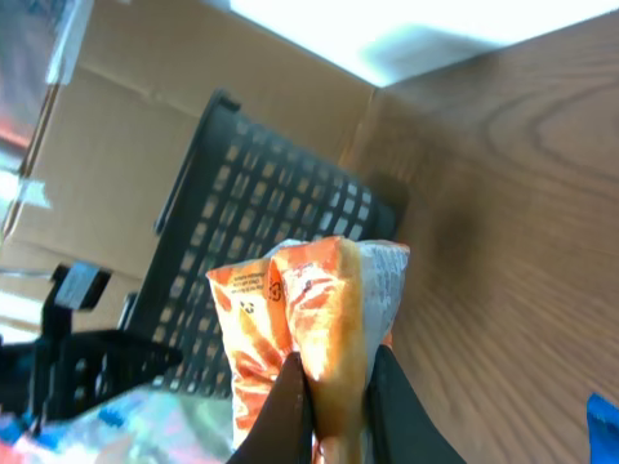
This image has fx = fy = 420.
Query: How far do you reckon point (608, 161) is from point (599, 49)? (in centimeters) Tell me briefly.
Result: Straight-line distance, point (608, 161) to point (599, 49): 11 centimeters.
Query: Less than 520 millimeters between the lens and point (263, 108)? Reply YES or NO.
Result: NO
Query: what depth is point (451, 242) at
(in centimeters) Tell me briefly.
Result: Point (451, 242) has a depth from the camera of 41 centimeters.
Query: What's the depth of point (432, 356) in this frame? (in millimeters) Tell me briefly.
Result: The distance from the camera to point (432, 356) is 374 millimeters.
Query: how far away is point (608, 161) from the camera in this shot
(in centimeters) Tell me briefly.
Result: Point (608, 161) sits 27 centimeters from the camera.
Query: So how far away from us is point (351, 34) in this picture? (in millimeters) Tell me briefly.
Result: The range from the camera to point (351, 34) is 706 millimeters.
